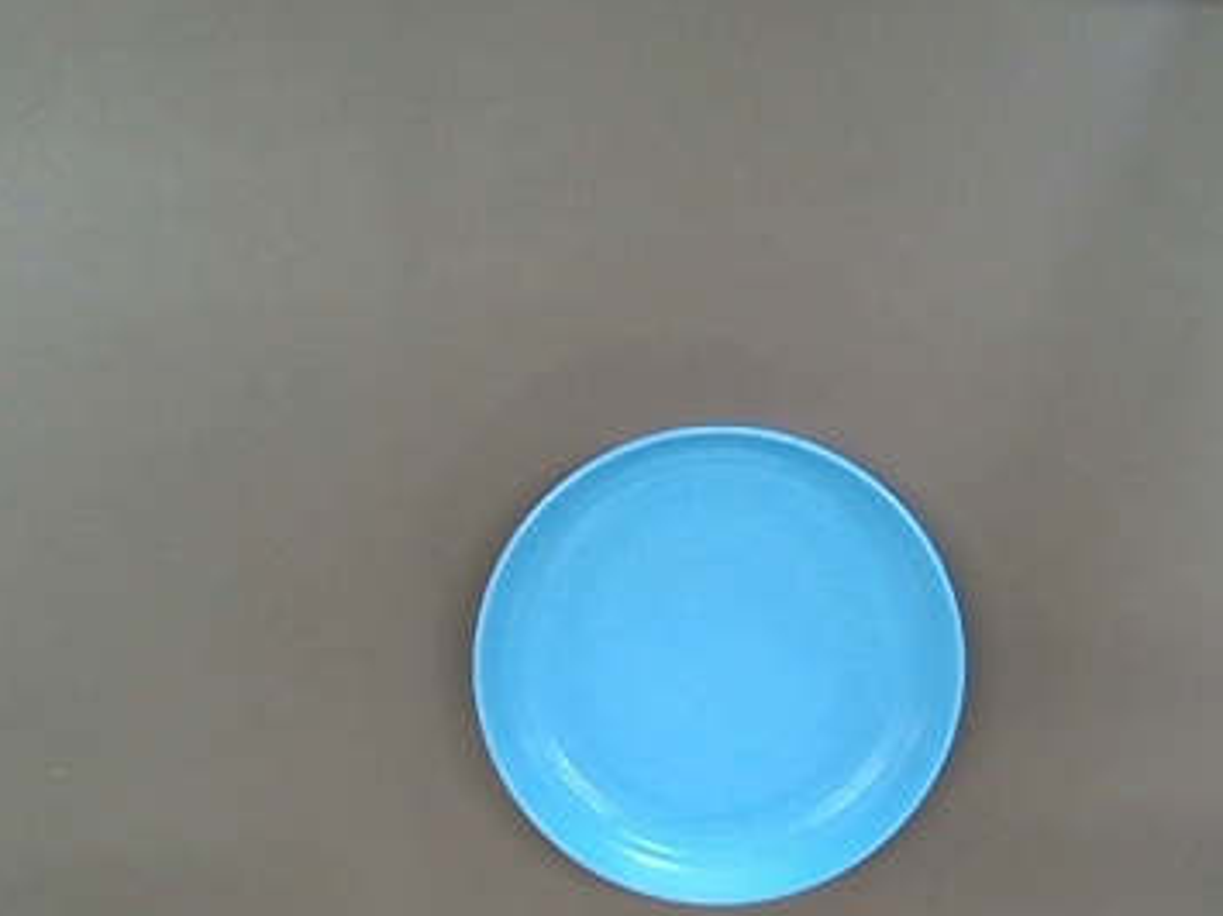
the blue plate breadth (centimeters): 20
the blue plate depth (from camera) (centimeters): 55
